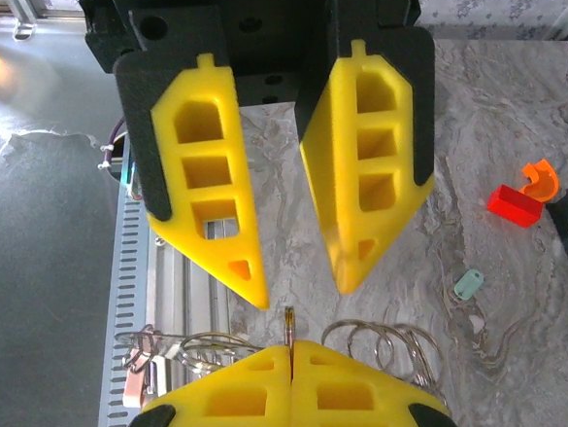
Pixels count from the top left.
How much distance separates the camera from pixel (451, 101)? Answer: 63 centimetres
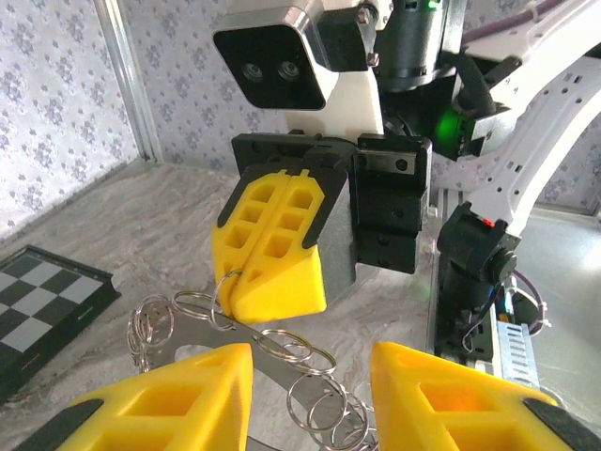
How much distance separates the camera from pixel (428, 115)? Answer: 26 centimetres
